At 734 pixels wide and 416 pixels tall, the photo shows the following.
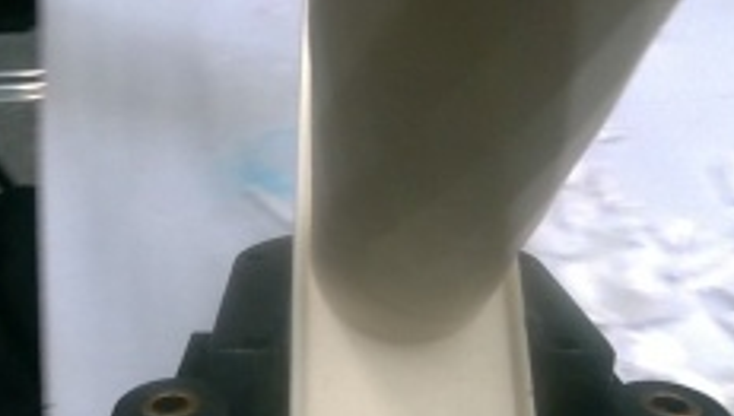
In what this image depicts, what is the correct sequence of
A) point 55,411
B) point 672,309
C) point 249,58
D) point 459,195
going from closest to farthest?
point 459,195 < point 55,411 < point 672,309 < point 249,58

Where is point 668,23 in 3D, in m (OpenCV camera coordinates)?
(0.176, -0.107, 0.427)

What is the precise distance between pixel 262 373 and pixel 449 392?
0.021 m

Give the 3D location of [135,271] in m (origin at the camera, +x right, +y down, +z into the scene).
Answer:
(-0.084, 0.023, 0.245)

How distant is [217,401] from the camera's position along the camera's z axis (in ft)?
0.227

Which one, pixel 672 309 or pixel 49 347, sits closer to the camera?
pixel 49 347

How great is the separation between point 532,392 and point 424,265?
0.065 feet

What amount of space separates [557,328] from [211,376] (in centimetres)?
4.3

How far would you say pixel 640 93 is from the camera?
37.2 centimetres

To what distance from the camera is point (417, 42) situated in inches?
2.23

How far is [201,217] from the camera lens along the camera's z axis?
0.268m

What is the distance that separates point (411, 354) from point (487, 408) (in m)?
0.011

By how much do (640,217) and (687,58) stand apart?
14.4 cm

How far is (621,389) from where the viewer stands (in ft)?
0.244

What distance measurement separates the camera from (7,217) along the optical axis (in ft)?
1.090

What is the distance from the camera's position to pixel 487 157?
6.4 cm

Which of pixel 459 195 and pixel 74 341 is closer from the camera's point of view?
pixel 459 195

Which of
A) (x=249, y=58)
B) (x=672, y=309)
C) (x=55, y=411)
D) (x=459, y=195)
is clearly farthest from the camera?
(x=249, y=58)

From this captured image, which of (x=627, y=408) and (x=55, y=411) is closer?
(x=627, y=408)

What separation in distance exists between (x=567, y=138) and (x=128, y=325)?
0.198 metres

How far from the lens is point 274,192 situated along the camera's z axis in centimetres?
28.3

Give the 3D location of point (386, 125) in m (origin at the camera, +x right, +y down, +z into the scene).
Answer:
(0.002, -0.007, 0.064)

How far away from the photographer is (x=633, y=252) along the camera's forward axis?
290mm
